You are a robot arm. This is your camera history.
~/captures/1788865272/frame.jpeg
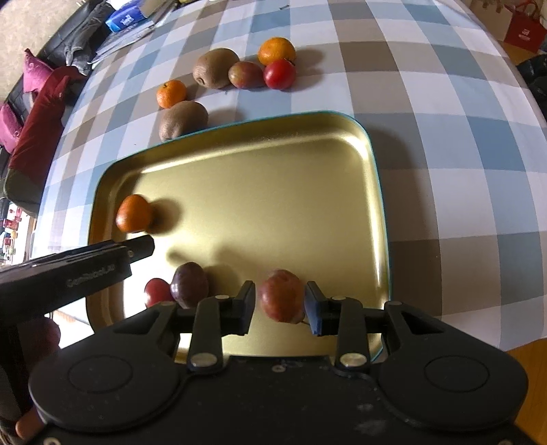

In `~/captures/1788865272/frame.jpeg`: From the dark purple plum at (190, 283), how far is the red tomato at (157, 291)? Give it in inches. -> Approx. 1.6 inches.
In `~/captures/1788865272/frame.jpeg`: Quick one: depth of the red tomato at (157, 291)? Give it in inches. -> Approx. 8.3 inches.
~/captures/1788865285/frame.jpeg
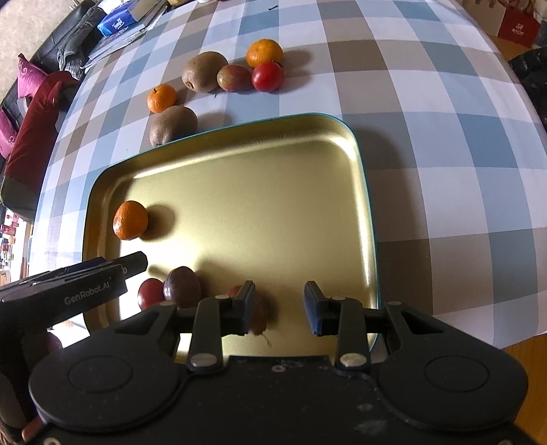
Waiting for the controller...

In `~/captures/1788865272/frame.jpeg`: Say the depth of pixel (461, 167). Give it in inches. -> Approx. 7.6 inches.
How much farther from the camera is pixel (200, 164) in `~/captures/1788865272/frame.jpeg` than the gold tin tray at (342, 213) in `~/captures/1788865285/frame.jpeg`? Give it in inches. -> 1.9 inches.
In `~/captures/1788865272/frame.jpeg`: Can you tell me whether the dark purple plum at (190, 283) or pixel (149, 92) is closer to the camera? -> The dark purple plum at (190, 283).
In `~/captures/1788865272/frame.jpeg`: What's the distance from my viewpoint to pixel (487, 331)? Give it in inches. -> Approx. 6.0 inches.
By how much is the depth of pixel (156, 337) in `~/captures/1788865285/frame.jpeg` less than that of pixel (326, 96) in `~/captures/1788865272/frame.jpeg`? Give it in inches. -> 7.3 inches.
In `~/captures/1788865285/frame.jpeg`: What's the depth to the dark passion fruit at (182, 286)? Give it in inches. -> Approx. 8.0 inches.
